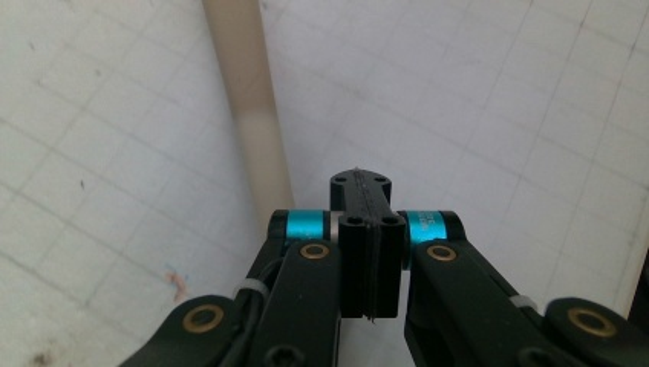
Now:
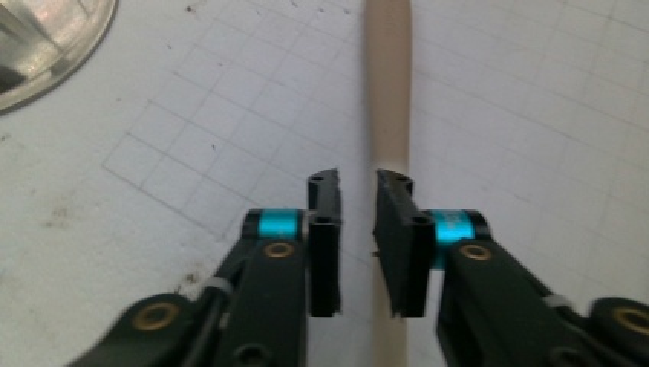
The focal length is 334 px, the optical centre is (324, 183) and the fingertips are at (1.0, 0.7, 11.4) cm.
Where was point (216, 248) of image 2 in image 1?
[76, 319]
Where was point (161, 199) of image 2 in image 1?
[9, 254]
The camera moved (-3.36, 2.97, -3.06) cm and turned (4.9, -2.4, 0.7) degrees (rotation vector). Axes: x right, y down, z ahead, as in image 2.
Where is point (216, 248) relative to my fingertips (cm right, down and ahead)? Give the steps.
Match in image 1: (76, 319)
Lens distortion: small
With the camera's turn undone = (76, 319) rotated by (-4.9, 2.4, -0.7) degrees = (90, 352)
Shift in x = 90 - 216 = -126 px
Pixels from centre = 90 - 324 = -234 px
Depth = (focal length * move right - pixels from centre * move ahead) / shift = (334 * (-3.36) - (-234) * (-3.06)) / (-126) = (-1122.24 - 716.04) / (-126) = -1838.28 / (-126) = 14.6 cm
Right of the camera = (x - centre x) * depth / focal length = (216 - 324) * 14.6 / 334 = -4.7 cm
Down from the camera = (y - centre y) * depth / focal length = (248 - 183) * 14.6 / 334 = 2.8 cm
Offset = (right, down, depth) - fingertips = (-4.7, 2.8, 14.6) - (1.0, 0.7, 11.4) = (-5.7, 2.1, 3.2) cm
Would the fingertips close on that exact spot? no
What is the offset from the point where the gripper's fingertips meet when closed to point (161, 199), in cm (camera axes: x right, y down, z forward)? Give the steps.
Match in image 1: (9, 254)
Lens distortion: small
With the camera's turn undone = (9, 254) rotated by (-4.9, 2.4, -0.7) degrees = (29, 285)
Shift in x = 29 - 161 = -132 px
Pixels from centre = 29 - 324 = -295 px
Depth = (focal length * move right - pixels from centre * move ahead) / shift = (334 * (-3.36) - (-295) * (-3.06)) / (-132) = (-1122.24 - 902.7) / (-132) = -2024.94 / (-132) = 15.3 cm
Right of the camera = (x - centre x) * depth / focal length = (161 - 324) * 15.3 / 334 = -7.5 cm
Down from the camera = (y - centre y) * depth / focal length = (199 - 183) * 15.3 / 334 = 0.7 cm
Offset = (right, down, depth) - fingertips = (-7.5, 0.7, 15.3) - (1.0, 0.7, 11.4) = (-8.5, 0.0, 3.9) cm
Would the fingertips close on that exact spot? no
